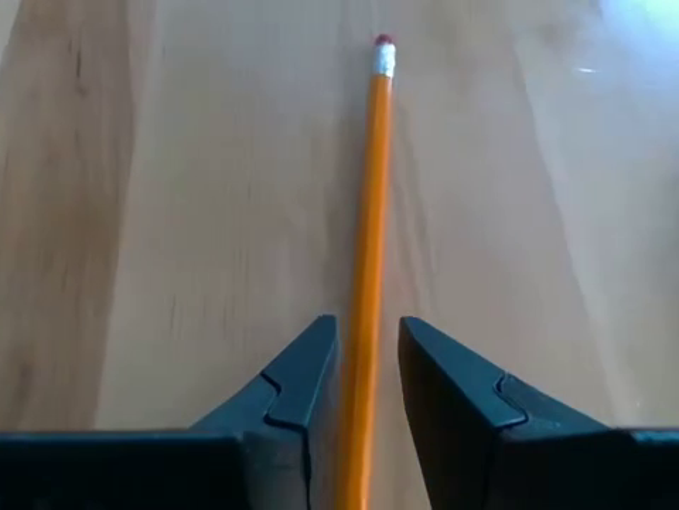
Question: the depth at the orange pencil at 374,213? Tell me briefly.
Answer: Roughly 0.135 metres from the viewpoint.

Question: the depth at point 61,374? Tell me briefly.
Answer: Roughly 0.109 metres from the viewpoint.

Question: the depth at point 221,67? Tell me briefly.
Answer: Roughly 0.152 metres from the viewpoint.

Question: the depth at point 248,155? Tell me briefly.
Answer: Roughly 0.140 metres from the viewpoint.

